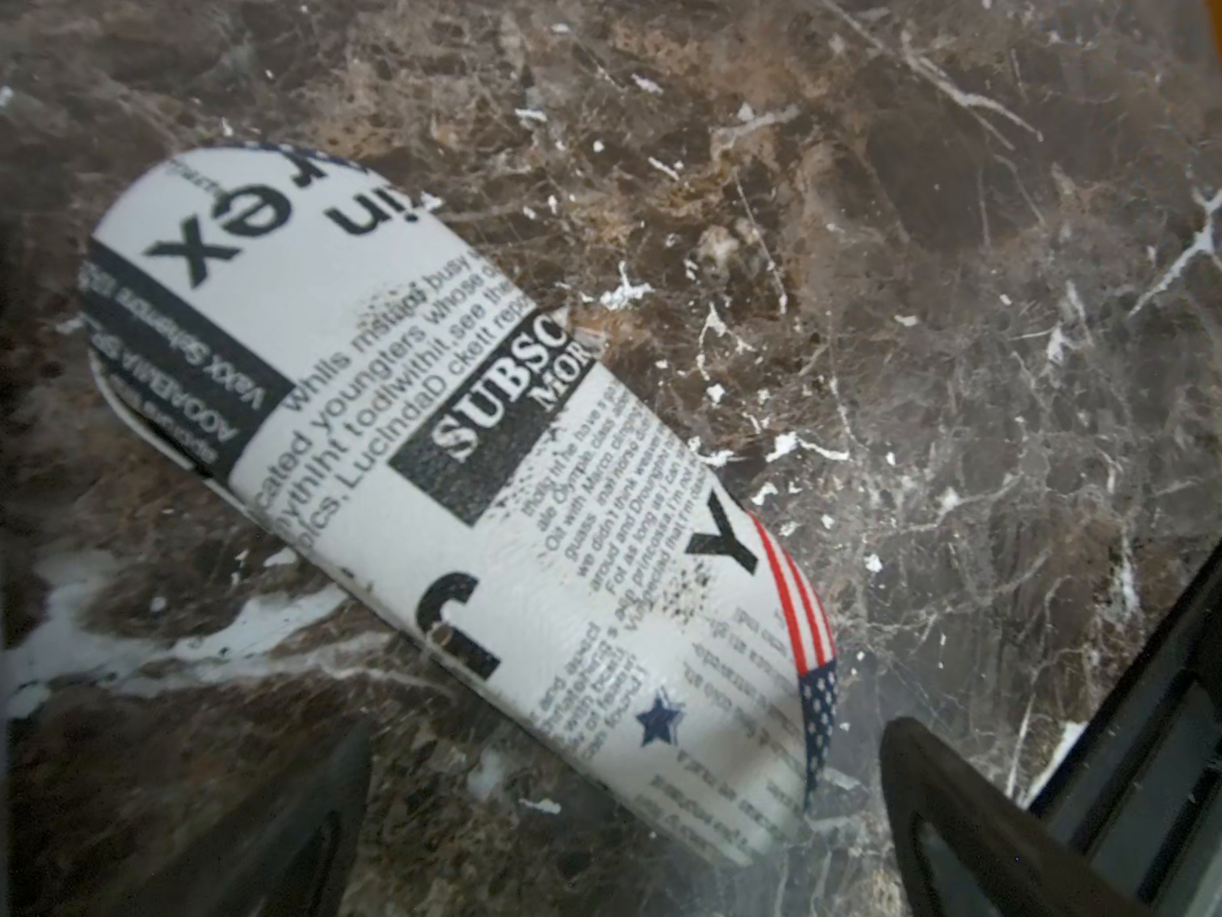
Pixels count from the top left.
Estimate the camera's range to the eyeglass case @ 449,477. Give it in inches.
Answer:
3.2 inches.
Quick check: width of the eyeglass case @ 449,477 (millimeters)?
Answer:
57 millimeters.
